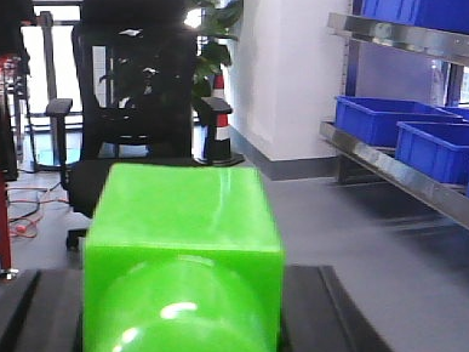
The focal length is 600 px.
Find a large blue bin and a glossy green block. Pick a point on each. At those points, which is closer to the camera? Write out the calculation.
Large blue bin: at (430, 147), depth ≈ 220.2 cm
Glossy green block: at (186, 254), depth ≈ 9.0 cm
Depths: 9.0 < 220.2
Closer to the camera: glossy green block
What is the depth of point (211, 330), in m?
0.08
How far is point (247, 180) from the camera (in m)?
0.12
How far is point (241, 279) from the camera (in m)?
0.09
